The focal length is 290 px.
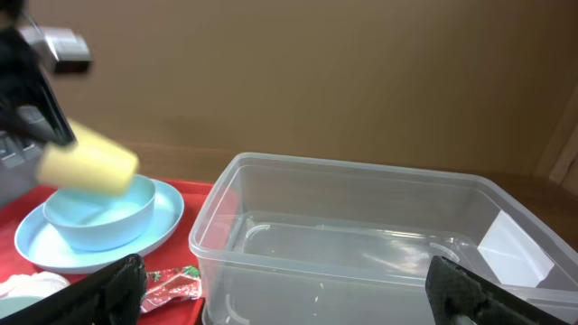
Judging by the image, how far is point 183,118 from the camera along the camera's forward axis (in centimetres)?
61.3

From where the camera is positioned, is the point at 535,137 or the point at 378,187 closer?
the point at 378,187

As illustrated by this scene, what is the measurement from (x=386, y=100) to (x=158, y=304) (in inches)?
19.75

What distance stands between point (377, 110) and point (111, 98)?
1.782 feet

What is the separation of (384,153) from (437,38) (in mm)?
234

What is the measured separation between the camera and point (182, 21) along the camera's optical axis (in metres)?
0.530

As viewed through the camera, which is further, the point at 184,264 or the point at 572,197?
the point at 572,197

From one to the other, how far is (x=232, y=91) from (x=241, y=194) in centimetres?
28.2

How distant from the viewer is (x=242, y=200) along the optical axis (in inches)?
15.01

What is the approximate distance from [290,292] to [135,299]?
16.0cm

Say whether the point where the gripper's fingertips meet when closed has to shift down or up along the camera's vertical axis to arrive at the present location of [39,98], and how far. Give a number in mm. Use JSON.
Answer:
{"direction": "up", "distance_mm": 96}

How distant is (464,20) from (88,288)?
62.3 cm

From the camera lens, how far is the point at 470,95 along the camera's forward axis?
55.4cm

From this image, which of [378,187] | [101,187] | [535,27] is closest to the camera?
[101,187]

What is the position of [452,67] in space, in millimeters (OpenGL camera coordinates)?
(304, 173, -535)

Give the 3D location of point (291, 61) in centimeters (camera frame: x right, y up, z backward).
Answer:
(0.9, 18.7, -54.9)

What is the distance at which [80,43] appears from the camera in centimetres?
33.0

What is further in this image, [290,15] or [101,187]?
[290,15]

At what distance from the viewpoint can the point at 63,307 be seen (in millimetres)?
62

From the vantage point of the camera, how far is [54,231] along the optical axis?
1.159ft

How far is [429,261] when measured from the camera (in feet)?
1.155

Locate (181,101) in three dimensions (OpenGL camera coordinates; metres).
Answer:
(-0.213, 0.122, -0.596)

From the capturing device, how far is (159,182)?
44.2cm

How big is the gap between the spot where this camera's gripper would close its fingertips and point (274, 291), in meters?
0.153

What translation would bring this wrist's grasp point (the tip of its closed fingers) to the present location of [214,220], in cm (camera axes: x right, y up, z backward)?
(-6.5, -1.9, -17.1)

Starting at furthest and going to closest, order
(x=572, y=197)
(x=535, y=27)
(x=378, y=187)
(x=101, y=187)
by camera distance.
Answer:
1. (x=572, y=197)
2. (x=535, y=27)
3. (x=378, y=187)
4. (x=101, y=187)

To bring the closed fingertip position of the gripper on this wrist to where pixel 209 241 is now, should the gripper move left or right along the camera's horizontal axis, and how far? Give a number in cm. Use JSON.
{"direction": "left", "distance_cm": 6.6}
